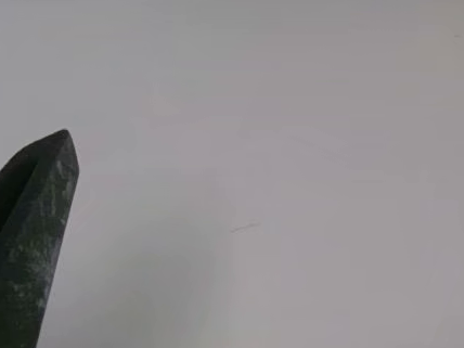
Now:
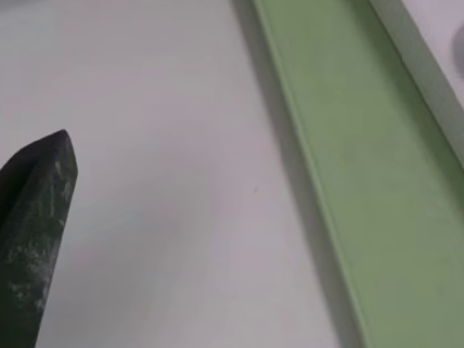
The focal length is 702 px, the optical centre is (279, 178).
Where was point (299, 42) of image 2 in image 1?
out of view
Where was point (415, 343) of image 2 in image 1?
out of view
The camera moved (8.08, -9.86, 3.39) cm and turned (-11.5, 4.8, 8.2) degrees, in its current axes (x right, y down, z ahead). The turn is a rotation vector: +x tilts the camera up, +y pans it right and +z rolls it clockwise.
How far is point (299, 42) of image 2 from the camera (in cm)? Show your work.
Match in image 1: out of view, so can't triangulate
Depth by eye ≈ 29.2 cm
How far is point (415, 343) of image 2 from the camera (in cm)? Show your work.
Match in image 1: out of view, so can't triangulate
Depth by eye ≈ 26.9 cm
